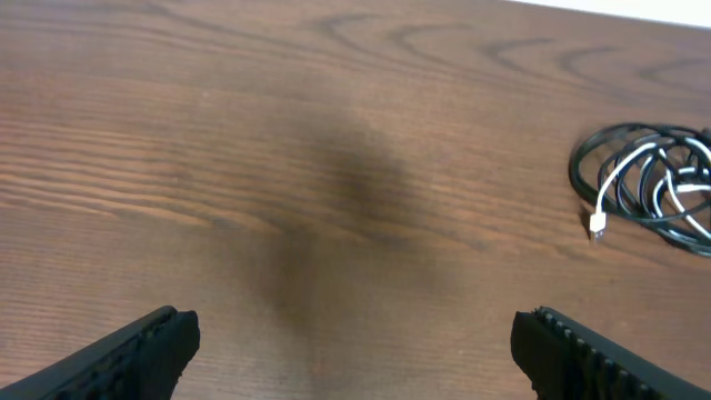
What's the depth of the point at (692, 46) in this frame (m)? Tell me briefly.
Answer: The point at (692, 46) has a depth from the camera of 0.467 metres.
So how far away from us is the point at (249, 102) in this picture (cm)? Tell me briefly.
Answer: From where the picture was taken, the point at (249, 102) is about 35.5 centimetres away.
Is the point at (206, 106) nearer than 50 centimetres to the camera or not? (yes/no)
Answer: yes
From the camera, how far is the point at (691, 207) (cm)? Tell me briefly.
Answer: The camera sees the point at (691, 207) at a depth of 35.7 centimetres.
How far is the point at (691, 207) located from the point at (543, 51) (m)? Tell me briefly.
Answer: The distance from the point at (691, 207) to the point at (543, 51) is 0.229 metres.
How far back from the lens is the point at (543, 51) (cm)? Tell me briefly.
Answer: From where the picture was taken, the point at (543, 51) is about 43.3 centimetres away.
